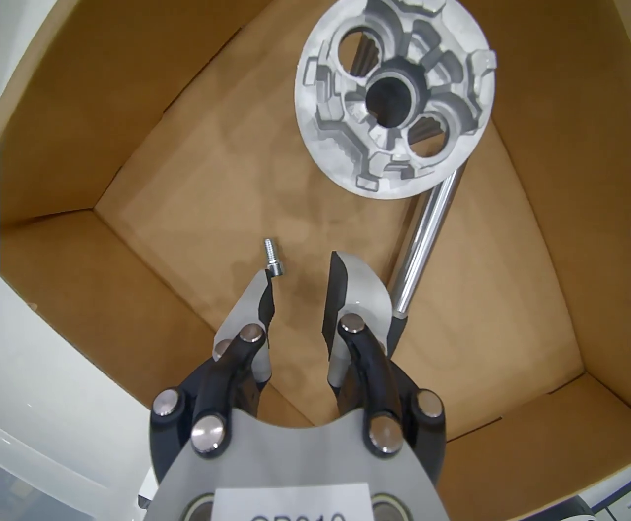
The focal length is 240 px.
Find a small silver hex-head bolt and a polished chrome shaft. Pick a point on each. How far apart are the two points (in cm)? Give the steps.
Small silver hex-head bolt: at (272, 257), depth: about 14.0 cm
Polished chrome shaft: at (427, 232), depth: about 12.7 cm
Difference in the image plane: about 8.7 cm
Depth difference = 14.0 - 12.7 = 1.3 cm
Total distance = sqrt(difference in the image plane^2 + depth difference^2) = sqrt(8.7^2 + 1.3^2) = 8.8 cm
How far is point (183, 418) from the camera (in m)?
0.06
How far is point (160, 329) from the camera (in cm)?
13.8
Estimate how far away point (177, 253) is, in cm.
15.0
